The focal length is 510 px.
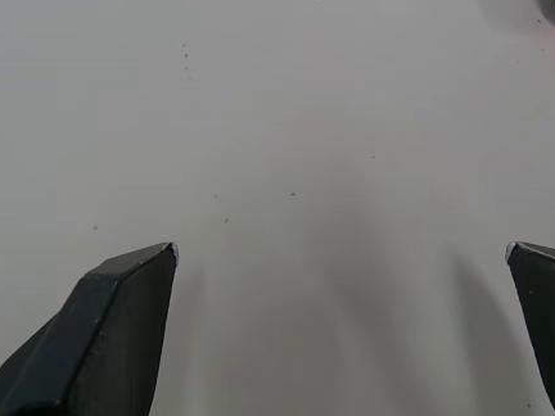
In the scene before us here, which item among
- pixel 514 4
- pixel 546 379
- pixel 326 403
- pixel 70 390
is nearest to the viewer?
pixel 70 390

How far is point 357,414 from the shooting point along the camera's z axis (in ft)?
0.39

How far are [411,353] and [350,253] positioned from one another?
0.03 metres

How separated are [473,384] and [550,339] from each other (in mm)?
38

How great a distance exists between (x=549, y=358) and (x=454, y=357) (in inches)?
1.51

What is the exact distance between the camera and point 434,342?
0.12 meters

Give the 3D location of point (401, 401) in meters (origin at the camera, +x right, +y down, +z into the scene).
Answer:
(0.030, 0.046, 0.118)

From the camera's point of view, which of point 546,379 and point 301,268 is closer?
point 546,379

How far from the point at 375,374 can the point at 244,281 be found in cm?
4.2

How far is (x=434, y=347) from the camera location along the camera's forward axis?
4.84 inches

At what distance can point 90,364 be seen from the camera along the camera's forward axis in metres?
0.06

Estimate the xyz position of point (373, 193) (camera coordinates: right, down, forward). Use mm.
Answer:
(27, -4, 145)

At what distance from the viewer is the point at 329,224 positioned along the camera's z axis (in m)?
0.14

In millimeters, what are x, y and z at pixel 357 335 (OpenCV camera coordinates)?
(20, 32, 127)

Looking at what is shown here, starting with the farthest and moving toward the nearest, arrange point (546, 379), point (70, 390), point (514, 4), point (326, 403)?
point (514, 4)
point (326, 403)
point (546, 379)
point (70, 390)

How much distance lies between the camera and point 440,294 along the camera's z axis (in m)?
0.13

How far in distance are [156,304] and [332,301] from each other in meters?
0.06

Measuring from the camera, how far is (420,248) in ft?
0.45

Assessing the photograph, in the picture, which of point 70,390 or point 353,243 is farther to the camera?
point 353,243

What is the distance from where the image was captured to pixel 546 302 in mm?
86

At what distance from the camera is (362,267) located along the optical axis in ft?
0.44
